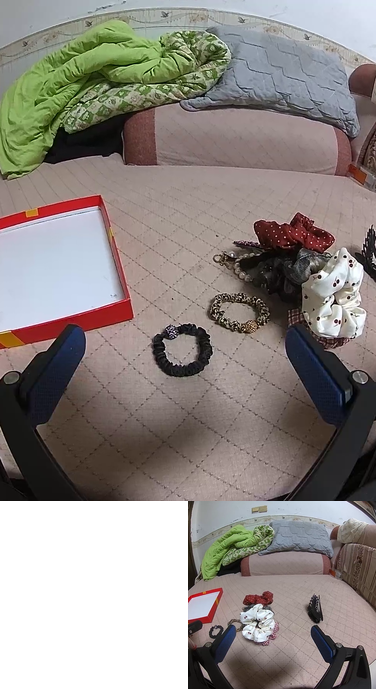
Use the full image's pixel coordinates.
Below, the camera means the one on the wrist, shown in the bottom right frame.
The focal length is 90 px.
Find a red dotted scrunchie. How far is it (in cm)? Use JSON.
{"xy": [259, 598], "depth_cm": 26.0}
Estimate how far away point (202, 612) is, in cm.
31.5
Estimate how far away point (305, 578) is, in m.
0.586
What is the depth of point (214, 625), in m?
0.268
